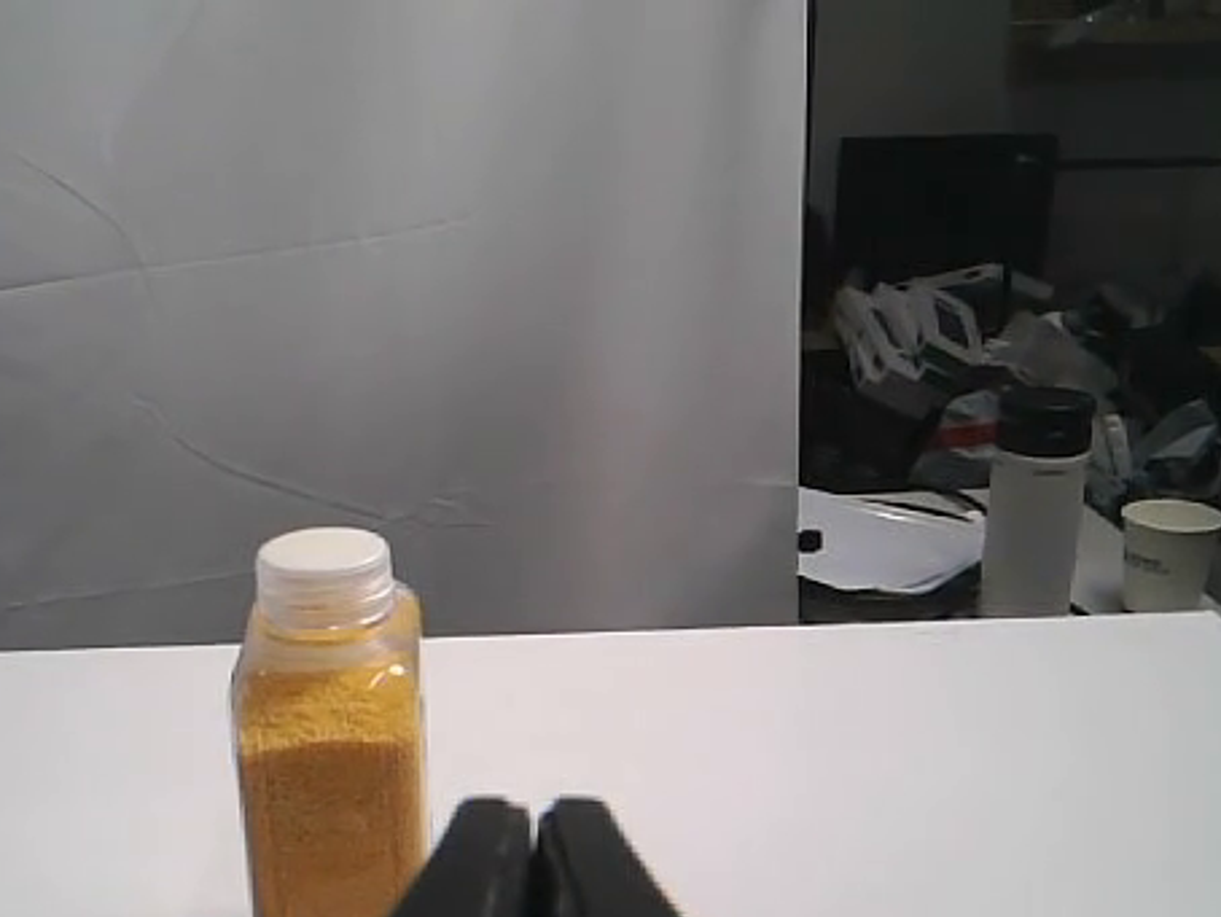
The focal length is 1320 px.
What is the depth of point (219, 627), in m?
1.070
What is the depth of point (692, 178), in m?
0.918
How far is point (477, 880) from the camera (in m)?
0.098
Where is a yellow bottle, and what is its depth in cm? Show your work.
Pixel: (329, 670)
Edge pixels: (240, 780), (423, 773)
Span in pixels = √((423 - 240)² + (780 - 773)²) = 183 px
Physical span ≈ 5.2 cm
Depth = focal length · physical span / span in pixels = 1320 · 5.2 / 183 = 37.5 cm
